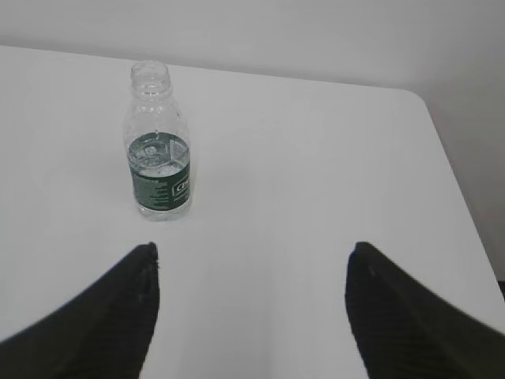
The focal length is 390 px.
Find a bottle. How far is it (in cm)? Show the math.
Position in the image: (155, 126)
Edges: (124, 143), (188, 138)
Apparent size = √((188 − 124)² + (143 − 138)²) = 64 px
Actual size ≈ 5.6 cm
Depth = focal length × actual size ÷ apparent size = 390 × 5.6 ÷ 64 = 34.1 cm
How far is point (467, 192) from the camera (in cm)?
84.2
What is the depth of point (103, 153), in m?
0.465
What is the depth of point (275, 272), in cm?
39.1
